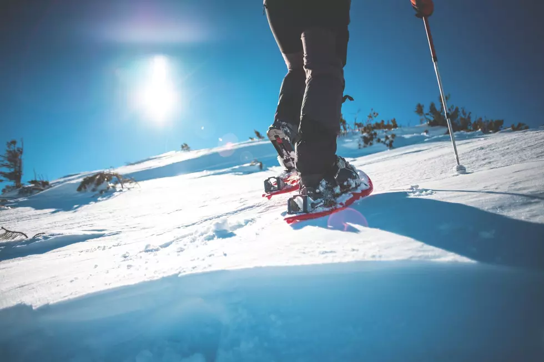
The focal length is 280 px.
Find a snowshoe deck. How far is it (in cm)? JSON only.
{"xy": [340, 204], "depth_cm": 131.1}
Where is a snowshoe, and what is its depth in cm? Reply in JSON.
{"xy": [325, 203], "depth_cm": 130.7}
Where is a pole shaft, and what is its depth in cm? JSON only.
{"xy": [441, 87], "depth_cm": 185.8}
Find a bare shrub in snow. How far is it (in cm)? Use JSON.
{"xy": [104, 182], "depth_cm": 423.0}
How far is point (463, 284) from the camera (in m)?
0.687
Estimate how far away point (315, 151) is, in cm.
135.7
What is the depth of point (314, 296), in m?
0.748
